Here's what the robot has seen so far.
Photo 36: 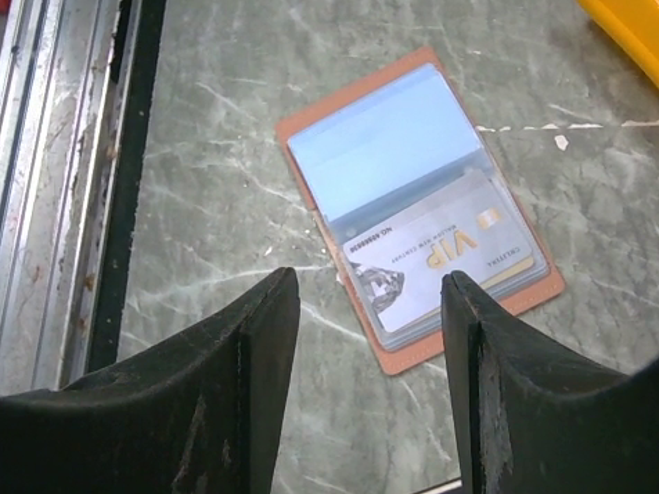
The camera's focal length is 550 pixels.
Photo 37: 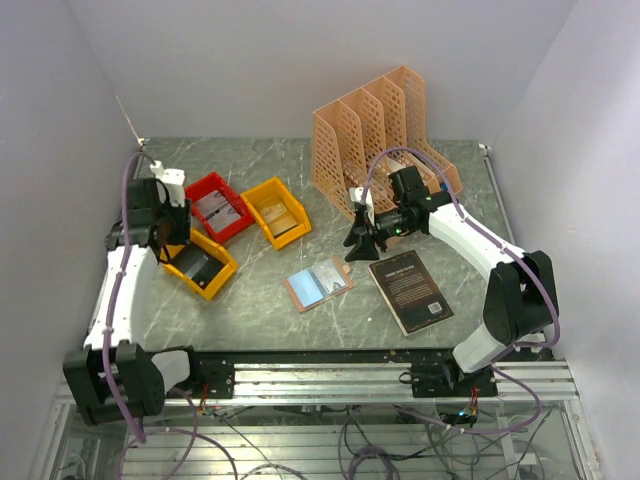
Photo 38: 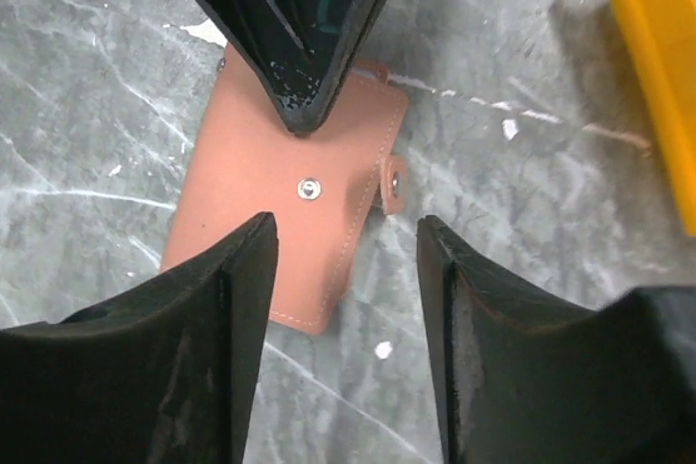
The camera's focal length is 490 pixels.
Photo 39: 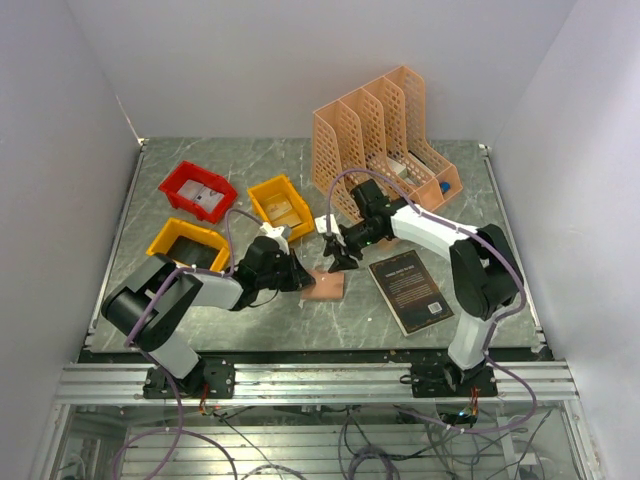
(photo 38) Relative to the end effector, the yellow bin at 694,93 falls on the right.
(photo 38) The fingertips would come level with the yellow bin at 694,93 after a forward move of 0.06 metres.
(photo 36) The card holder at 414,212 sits 0.14 metres from the gripper's fingertips.
